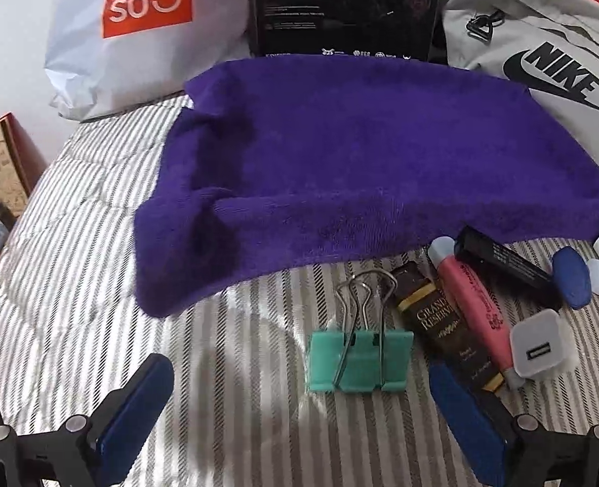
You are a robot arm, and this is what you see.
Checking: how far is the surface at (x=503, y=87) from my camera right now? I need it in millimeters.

265

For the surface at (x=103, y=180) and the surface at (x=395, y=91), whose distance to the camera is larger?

surface at (x=395, y=91)

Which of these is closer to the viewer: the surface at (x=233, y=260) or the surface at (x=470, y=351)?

surface at (x=470, y=351)

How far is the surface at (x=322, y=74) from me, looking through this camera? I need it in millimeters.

264

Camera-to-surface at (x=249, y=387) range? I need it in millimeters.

120

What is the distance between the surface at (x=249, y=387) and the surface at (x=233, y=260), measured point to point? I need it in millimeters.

59

